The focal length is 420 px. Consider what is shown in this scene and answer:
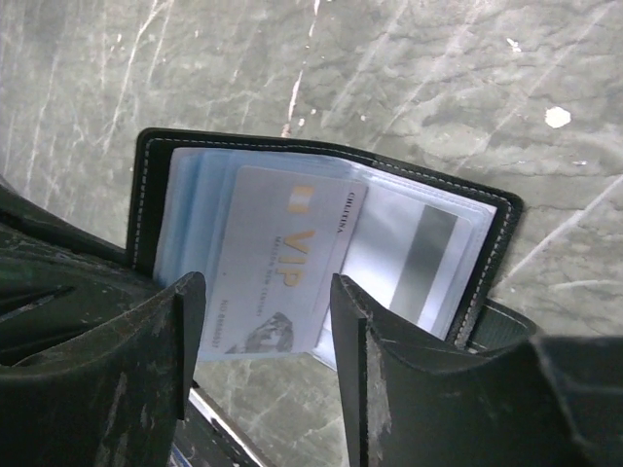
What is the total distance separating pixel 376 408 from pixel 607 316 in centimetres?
10.7

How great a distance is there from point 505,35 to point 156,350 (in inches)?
6.09

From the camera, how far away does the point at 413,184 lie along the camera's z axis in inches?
6.92

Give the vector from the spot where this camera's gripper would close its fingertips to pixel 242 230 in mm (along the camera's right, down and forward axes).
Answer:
(-10, -19, 11)

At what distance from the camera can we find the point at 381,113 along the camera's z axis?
0.19 metres

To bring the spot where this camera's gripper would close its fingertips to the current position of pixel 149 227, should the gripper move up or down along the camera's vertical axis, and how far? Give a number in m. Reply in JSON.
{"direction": "up", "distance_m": 0.020}

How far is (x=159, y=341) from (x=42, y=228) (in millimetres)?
75

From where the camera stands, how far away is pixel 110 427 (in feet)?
0.22

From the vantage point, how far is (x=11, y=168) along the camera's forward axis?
0.51 m

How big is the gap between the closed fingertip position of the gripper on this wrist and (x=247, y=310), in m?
0.03

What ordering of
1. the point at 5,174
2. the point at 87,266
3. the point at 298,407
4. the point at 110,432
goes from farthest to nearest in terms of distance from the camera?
the point at 5,174 > the point at 298,407 > the point at 87,266 > the point at 110,432

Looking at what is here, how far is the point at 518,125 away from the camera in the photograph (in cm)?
15.4

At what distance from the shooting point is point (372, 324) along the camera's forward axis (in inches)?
3.74

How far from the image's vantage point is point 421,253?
175 mm

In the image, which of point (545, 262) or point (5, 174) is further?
point (5, 174)

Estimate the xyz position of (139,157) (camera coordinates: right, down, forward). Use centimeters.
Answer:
(-5.7, -2.5, 13.5)

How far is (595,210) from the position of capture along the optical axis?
0.14 meters

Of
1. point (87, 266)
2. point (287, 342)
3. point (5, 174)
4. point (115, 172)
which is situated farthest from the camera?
point (5, 174)

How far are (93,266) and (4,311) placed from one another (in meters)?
0.03

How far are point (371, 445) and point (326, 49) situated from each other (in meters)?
0.17

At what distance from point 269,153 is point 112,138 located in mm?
241

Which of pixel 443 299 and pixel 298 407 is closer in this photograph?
pixel 443 299

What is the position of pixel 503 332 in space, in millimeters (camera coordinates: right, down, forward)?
(72, 37, 163)

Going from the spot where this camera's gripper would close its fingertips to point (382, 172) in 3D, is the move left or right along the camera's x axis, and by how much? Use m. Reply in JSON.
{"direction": "right", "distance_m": 0.046}

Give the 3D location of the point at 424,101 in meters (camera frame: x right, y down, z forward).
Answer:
(0.046, -0.054, 0.175)

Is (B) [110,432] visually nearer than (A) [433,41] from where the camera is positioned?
Yes

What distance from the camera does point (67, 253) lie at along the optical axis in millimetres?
135
